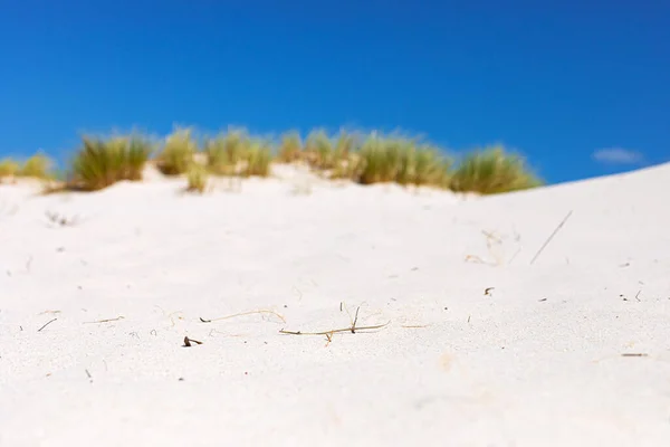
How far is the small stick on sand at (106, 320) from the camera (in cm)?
181.2
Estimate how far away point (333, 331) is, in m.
1.55
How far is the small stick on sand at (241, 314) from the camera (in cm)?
182.0
